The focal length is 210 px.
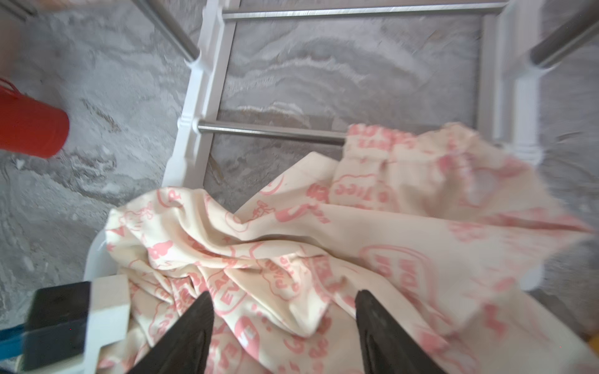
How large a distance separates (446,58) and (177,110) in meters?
0.366

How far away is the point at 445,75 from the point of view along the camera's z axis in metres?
0.243

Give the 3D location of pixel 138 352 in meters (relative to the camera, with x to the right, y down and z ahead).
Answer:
(-0.111, 0.117, 0.156)

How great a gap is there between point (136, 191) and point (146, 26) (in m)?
0.267

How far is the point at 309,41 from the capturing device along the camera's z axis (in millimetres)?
288

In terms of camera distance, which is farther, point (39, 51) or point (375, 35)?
point (39, 51)

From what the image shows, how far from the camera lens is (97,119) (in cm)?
35.4

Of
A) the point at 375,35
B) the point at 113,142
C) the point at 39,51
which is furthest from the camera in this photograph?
the point at 39,51

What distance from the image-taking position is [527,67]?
0.633ft

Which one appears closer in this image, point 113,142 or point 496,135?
point 496,135

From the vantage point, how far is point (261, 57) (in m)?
0.303

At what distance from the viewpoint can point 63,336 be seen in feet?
0.396

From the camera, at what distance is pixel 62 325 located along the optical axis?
118mm

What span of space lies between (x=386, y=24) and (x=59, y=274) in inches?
23.03

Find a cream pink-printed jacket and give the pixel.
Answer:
[324, 233]

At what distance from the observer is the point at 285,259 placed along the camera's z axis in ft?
0.504

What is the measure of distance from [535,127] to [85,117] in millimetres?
597

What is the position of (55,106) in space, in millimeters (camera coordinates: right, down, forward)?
(-423, -132, 380)
